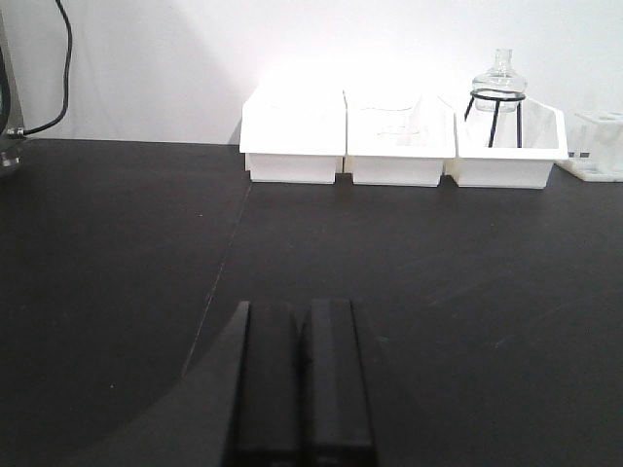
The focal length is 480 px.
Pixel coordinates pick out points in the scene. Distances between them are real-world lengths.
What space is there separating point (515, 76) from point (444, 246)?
322 millimetres

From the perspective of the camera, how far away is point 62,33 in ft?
2.74

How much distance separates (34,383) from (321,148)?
18.14 inches

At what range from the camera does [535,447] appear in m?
0.30

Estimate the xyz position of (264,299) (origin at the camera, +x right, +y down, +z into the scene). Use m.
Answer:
(-0.033, 0.078, 0.443)

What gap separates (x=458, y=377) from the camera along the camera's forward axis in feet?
1.17

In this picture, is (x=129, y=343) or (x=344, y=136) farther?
(x=344, y=136)

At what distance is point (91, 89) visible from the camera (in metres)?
0.87

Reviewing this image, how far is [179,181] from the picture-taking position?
72.4 centimetres

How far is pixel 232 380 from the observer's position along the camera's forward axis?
8.3 cm

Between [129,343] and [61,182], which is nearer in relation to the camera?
[129,343]

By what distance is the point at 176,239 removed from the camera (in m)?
0.55

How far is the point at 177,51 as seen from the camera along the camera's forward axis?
84.5 cm

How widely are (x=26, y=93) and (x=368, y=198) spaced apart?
659mm

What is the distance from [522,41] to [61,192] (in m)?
0.77

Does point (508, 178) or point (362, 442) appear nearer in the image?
point (362, 442)

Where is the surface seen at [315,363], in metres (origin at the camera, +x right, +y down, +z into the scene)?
(0.003, 0.028, 0.089)

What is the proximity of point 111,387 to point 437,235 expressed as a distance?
38.8 centimetres

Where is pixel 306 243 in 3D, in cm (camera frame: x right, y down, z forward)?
(0.6, 3.3, 54.9)

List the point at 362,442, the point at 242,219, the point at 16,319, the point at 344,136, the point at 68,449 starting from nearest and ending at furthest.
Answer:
the point at 362,442
the point at 68,449
the point at 16,319
the point at 242,219
the point at 344,136

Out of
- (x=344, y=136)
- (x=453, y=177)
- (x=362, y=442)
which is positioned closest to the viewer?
(x=362, y=442)

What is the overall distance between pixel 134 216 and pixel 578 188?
63.9cm

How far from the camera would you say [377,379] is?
3.39 inches
